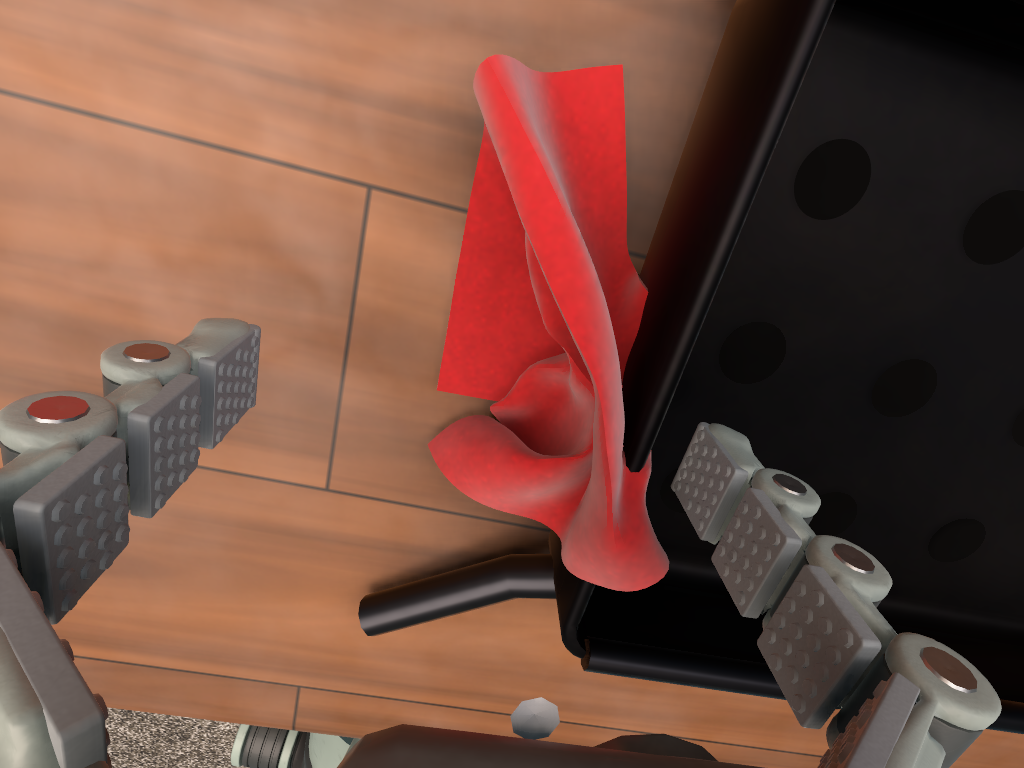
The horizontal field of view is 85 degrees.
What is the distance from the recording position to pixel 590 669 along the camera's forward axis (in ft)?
0.568

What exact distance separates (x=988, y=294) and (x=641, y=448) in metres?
0.131

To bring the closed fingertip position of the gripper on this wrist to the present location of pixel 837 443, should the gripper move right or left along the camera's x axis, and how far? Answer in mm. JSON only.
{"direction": "right", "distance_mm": 124}

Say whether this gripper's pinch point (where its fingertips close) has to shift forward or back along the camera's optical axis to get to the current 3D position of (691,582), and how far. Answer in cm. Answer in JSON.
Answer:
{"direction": "forward", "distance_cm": 7.0}

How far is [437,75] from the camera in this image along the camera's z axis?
151 mm

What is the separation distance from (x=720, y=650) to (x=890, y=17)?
0.632 feet

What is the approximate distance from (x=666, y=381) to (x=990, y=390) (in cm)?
13.9

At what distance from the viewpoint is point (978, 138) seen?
158 millimetres

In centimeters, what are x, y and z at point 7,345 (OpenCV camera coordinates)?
(-16.2, -1.2, 17.9)

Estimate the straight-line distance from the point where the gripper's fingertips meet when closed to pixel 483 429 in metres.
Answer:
0.035

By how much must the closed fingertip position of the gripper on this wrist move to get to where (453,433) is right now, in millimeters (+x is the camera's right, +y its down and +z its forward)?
(-12, 9, 39)

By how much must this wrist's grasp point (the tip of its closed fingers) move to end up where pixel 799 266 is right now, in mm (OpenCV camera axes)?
(96, -44, 22)

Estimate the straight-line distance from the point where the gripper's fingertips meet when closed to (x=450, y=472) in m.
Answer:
0.043

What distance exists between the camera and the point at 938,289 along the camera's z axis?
0.176 meters

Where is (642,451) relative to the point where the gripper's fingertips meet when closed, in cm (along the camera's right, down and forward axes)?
(4.2, 1.0, -0.4)

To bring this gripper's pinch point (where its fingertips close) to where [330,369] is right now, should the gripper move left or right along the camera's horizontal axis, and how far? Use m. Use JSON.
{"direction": "left", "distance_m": 0.053}

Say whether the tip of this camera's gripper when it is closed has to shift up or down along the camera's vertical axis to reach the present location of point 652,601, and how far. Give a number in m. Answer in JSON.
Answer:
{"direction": "down", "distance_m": 0.072}

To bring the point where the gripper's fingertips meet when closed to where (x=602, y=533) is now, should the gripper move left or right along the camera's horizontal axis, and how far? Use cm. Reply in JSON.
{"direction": "right", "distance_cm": 3.1}

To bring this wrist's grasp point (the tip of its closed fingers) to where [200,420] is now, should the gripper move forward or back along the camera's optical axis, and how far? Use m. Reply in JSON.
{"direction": "back", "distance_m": 0.037}

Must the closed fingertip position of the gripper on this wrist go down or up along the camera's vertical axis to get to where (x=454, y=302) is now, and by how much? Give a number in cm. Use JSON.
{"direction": "up", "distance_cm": 3.3}
